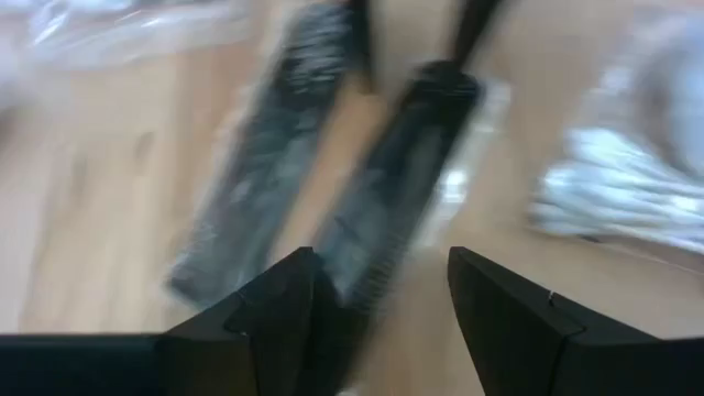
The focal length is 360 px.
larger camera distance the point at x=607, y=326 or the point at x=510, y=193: The point at x=510, y=193
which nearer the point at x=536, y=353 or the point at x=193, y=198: The point at x=536, y=353
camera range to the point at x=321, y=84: 136 millimeters
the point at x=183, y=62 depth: 150 millimeters
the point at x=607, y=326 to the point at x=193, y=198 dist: 125 millimeters
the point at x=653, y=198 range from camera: 98 millimeters
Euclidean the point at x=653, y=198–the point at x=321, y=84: 112 millimeters
